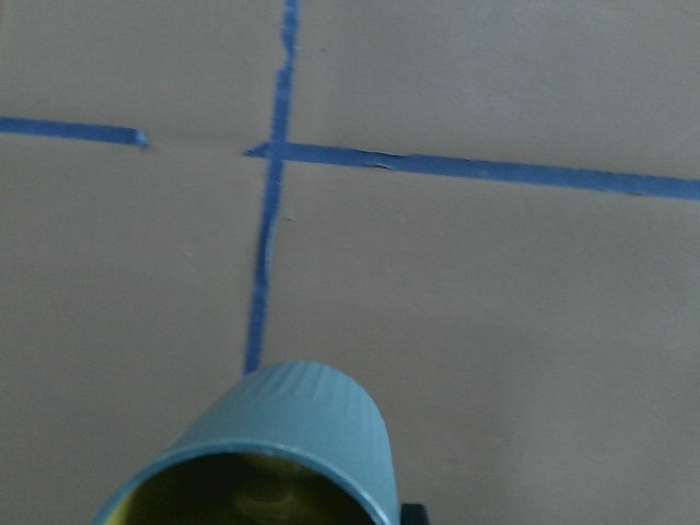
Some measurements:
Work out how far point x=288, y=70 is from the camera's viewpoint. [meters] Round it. 0.29
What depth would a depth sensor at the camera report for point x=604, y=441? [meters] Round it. 0.26
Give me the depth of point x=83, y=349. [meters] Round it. 0.30
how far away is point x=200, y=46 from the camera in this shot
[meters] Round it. 0.29
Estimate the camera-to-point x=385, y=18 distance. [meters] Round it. 0.28
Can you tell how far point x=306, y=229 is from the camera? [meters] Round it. 0.28
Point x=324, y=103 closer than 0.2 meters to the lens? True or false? False
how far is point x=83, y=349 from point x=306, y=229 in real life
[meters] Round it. 0.16
